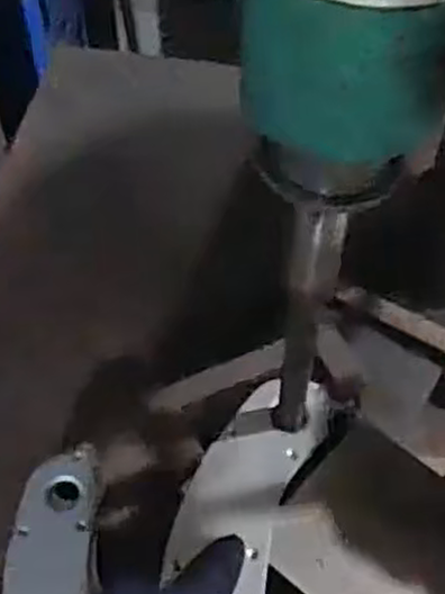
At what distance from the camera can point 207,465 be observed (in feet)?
1.728

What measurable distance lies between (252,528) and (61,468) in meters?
0.178

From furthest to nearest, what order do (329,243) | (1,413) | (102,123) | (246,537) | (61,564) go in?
(102,123)
(1,413)
(61,564)
(246,537)
(329,243)

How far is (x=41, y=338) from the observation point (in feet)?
2.385

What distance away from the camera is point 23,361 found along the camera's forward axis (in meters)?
0.715

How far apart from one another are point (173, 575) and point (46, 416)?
0.841ft

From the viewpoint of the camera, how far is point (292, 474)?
524 mm

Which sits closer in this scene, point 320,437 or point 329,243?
point 329,243

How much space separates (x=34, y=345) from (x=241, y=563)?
0.316 meters

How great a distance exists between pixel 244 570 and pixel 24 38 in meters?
0.918

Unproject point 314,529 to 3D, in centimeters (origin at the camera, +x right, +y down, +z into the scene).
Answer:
(5.6, 14.2, 50.5)

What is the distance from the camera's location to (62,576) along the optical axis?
57.4 centimetres

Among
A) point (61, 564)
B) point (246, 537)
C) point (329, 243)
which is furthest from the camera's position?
point (61, 564)

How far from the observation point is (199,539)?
1.626ft

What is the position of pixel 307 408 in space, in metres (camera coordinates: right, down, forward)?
(0.056, 0.074, 0.548)

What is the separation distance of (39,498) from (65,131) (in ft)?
1.302

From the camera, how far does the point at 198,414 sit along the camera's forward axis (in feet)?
1.763

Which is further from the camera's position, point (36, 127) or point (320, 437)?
point (36, 127)

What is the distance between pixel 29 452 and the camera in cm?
68.8

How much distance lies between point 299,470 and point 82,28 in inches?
36.38

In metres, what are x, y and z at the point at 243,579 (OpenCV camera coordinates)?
(0.012, 0.165, 0.482)

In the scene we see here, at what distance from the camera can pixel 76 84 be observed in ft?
2.863

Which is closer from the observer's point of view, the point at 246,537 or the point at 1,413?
the point at 246,537
